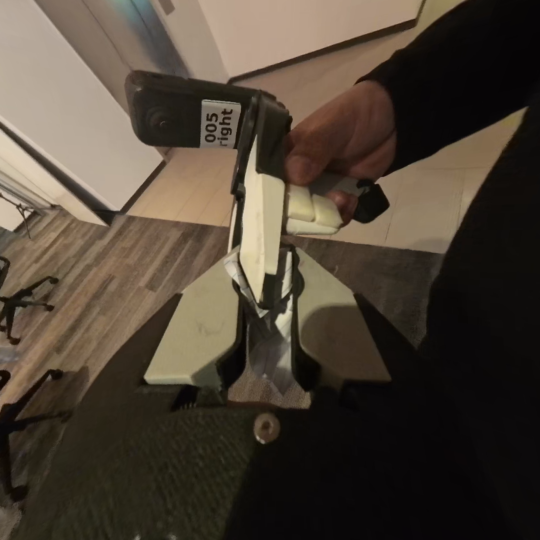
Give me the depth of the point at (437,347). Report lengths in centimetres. 18.1
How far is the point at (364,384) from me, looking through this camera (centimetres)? 6.2
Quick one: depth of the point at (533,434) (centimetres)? 11.3
